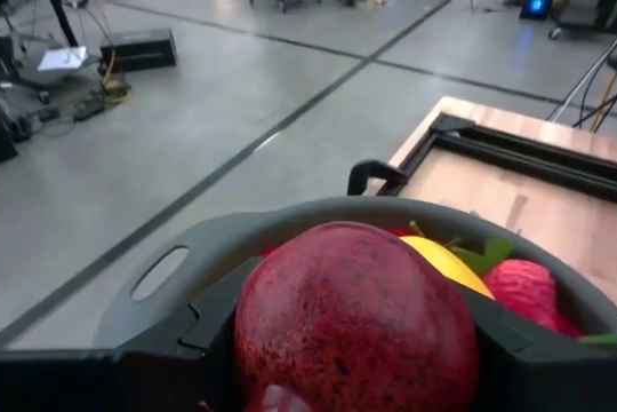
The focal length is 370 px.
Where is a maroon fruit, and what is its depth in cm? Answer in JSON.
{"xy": [355, 335], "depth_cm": 6.0}
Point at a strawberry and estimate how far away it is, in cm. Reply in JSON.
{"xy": [520, 284], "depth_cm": 15.3}
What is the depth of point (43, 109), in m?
2.40
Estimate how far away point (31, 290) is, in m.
1.47
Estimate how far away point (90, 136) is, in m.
2.26
